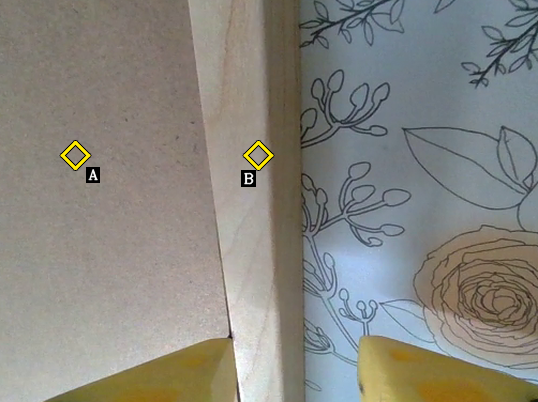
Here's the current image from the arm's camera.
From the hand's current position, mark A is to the left.
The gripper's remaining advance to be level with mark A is 5.0cm.
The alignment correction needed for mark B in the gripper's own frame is 0.8cm to the left and 4.4cm up.
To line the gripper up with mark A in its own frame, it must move 3.0cm up.
